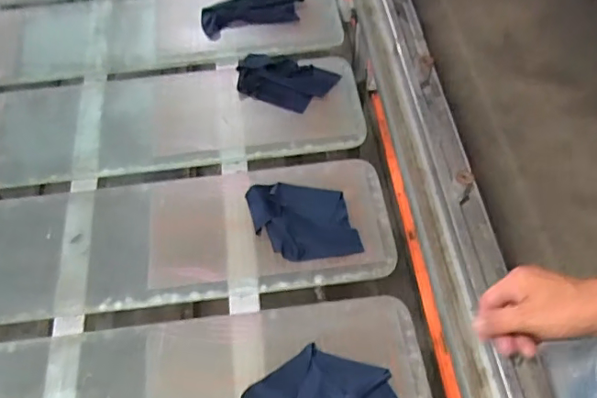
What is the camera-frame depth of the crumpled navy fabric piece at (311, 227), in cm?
73.9
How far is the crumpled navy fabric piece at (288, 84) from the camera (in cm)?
87.9
